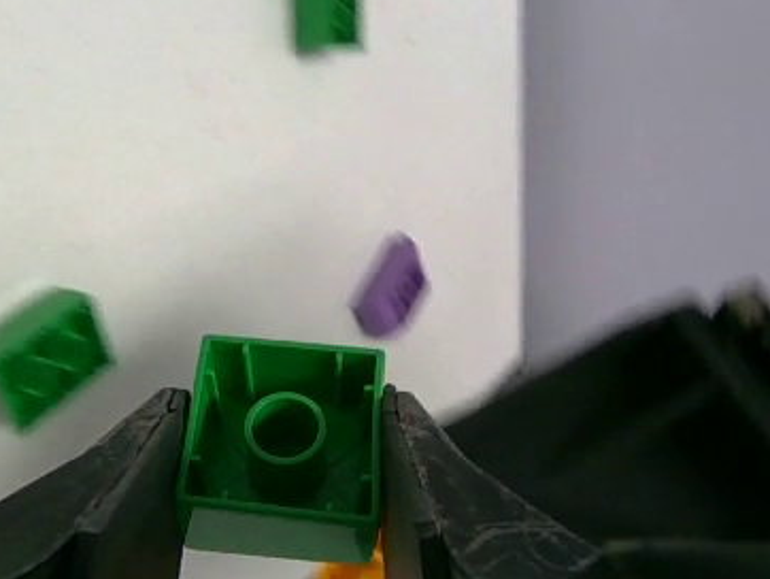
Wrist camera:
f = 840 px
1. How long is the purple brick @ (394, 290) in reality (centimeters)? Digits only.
6.1
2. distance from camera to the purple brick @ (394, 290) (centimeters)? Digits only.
50.7
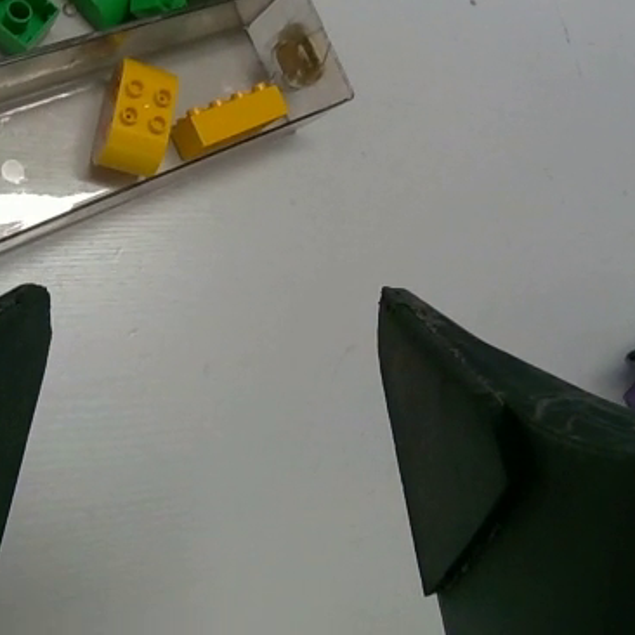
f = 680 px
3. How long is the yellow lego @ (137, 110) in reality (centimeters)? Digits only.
5.9
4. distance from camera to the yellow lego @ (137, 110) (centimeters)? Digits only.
36.5
